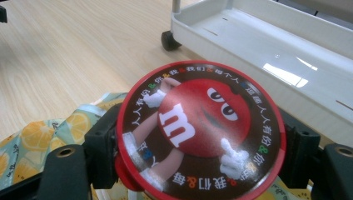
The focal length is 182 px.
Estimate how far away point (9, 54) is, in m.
0.317
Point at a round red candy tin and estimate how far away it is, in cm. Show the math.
Position in the image: (200, 129)
Edges: (116, 130), (284, 130)
Span in the image = 284 - 116 = 168 px
True span: about 6.7 cm
Depth = focal length * true span / span in the image = 182 * 6.7 / 168 = 7.3 cm
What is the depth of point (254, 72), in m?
0.224
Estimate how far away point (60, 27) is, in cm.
38.1
